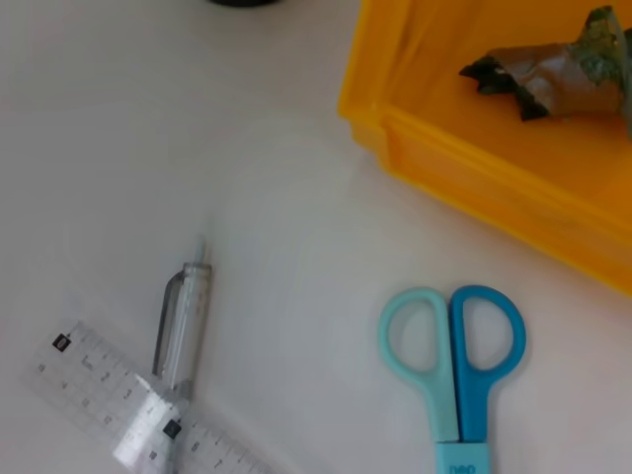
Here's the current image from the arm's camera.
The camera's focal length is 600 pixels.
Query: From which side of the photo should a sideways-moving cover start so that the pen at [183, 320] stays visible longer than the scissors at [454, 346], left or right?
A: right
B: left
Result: A
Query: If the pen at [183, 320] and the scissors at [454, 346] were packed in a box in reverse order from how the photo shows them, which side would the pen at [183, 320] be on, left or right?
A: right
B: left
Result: A
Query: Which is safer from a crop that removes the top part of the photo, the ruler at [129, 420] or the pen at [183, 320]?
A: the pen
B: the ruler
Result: B
